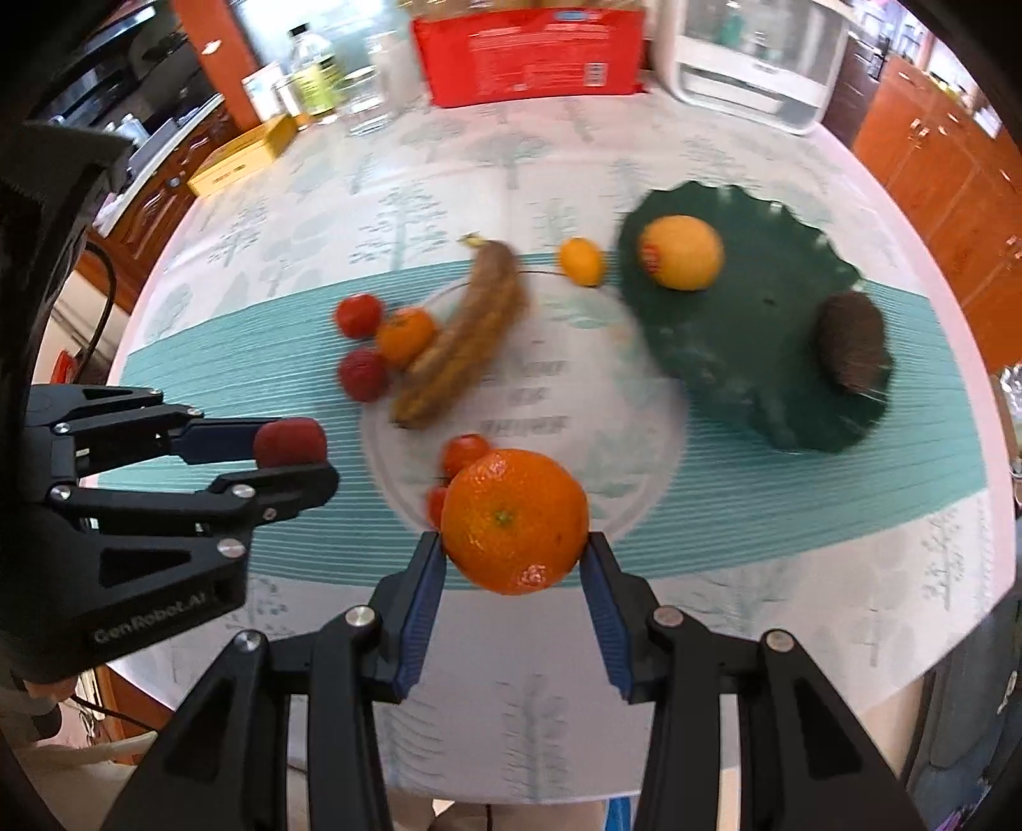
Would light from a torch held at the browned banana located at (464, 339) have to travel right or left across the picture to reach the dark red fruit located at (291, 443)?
left
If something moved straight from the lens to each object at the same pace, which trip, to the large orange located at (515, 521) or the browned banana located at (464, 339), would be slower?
the browned banana
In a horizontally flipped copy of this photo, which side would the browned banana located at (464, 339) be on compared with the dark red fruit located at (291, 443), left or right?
left
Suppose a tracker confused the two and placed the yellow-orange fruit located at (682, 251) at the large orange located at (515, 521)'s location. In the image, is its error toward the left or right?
left
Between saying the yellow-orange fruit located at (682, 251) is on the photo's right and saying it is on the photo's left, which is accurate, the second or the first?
the first
